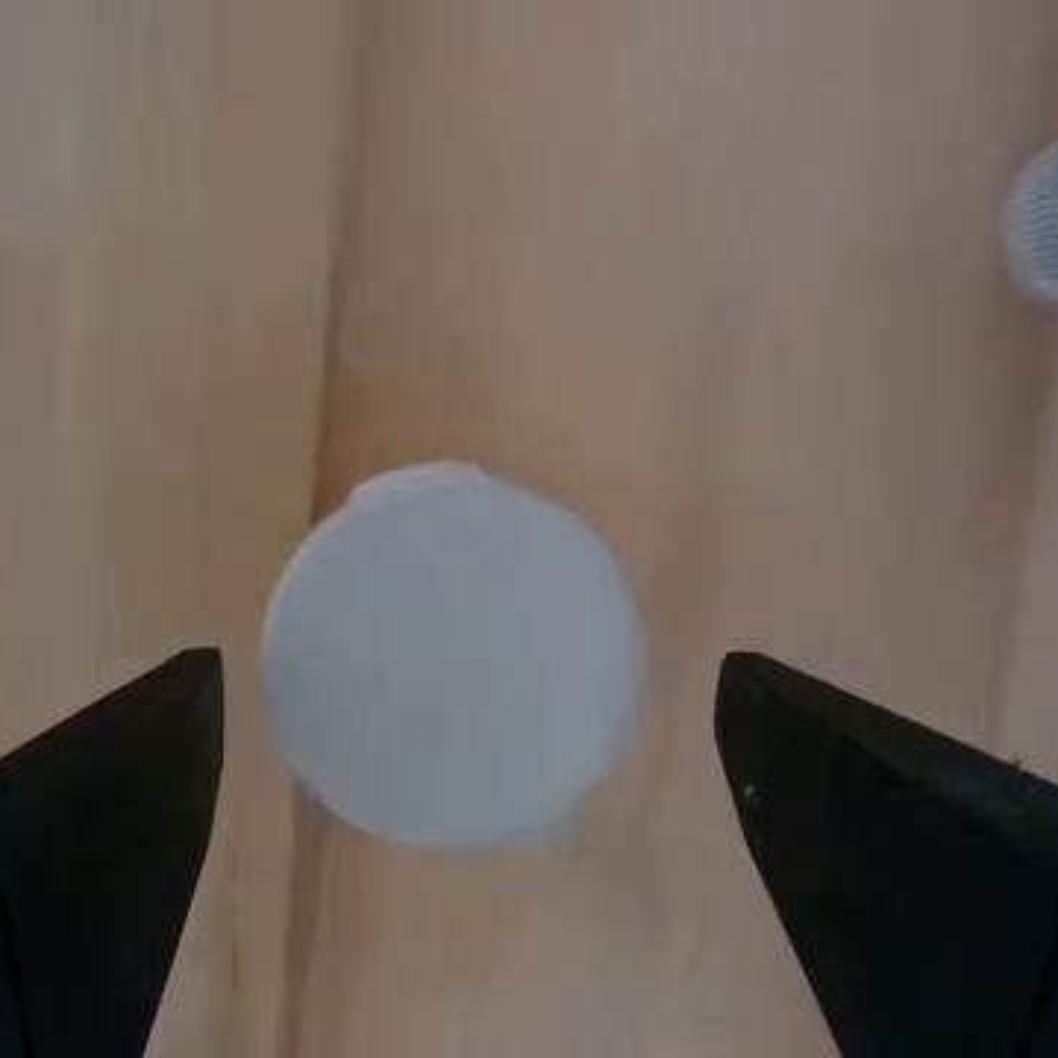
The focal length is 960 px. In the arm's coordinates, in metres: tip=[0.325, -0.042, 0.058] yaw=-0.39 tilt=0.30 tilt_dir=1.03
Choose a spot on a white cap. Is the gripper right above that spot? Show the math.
White cap: at (451, 665)
Going straight down, the gripper lands at: (490, 704)
Offset right in the image ≈ -0.005 m
Offset up in the image ≈ 0.004 m
Image right, in the arm's axes = (cos(yaw), sin(yaw)) = (cos(-0.39), sin(-0.39)) = (0.925, -0.380)
Image up, in the arm's axes = (-sin(yaw), cos(yaw)) = (0.380, 0.925)
Move = offset right * image right + offset up * image up = -0.005 * (0.925, -0.380) + 0.004 * (0.380, 0.925) = (-0.003, 0.006) m
Goal = tip + move = (0.325, -0.042) + (-0.003, 0.006) = (0.322, -0.036) m
Length of the move = sqrt((-0.003)^2 + 0.006^2) = 0.007 m
Lined up (within 0.02 m)? 0.007 < 0.02, so yes
